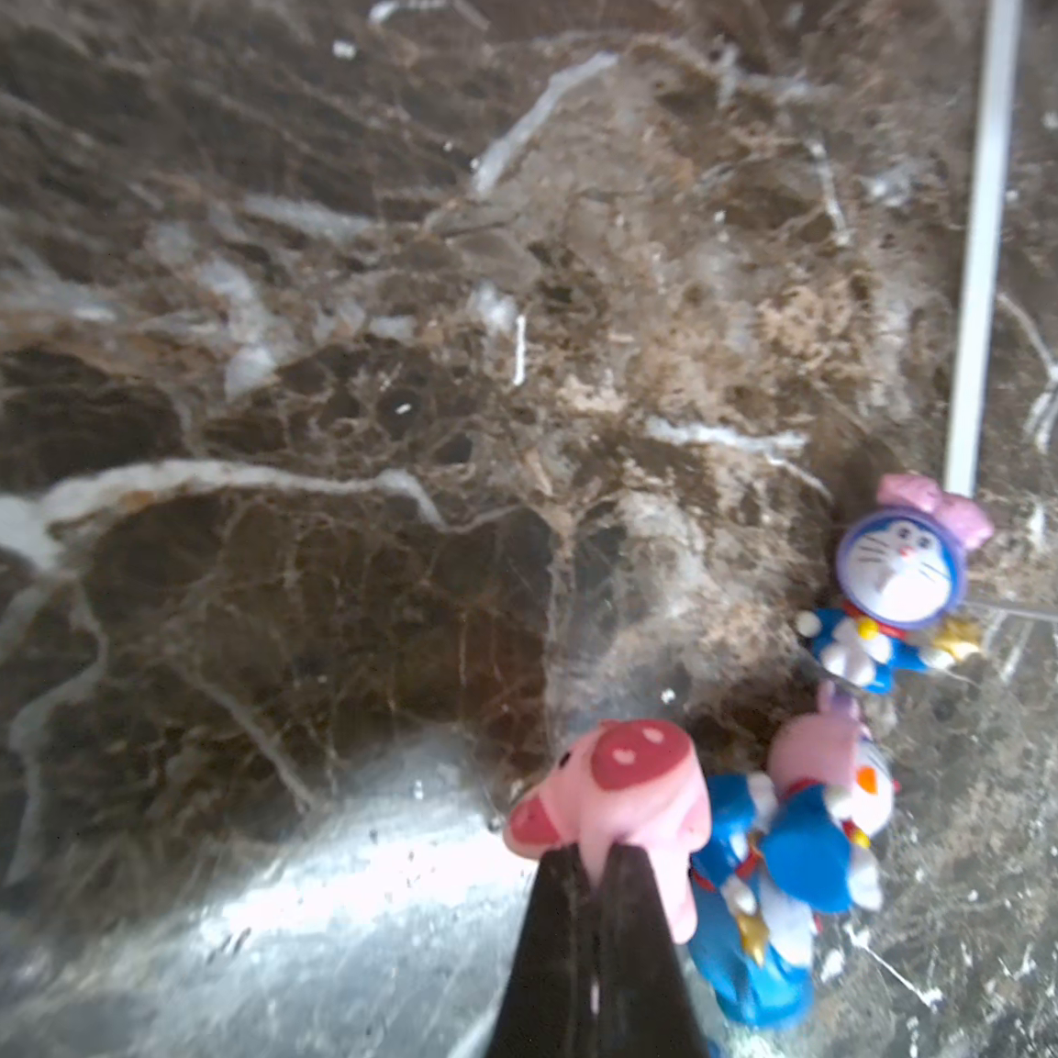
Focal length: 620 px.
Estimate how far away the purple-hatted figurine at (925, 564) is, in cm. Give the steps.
Physical span ≈ 5.1 cm
Endpoints: (855, 686), (964, 498)
Span in the image = √((964 − 855)² + (686 − 498)²) = 217 px
Depth = focal length × physical span ÷ span in the image = 620 × 5.1 ÷ 217 = 14.6 cm
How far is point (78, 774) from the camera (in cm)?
9.5
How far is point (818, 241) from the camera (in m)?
0.15
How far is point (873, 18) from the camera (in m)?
0.16
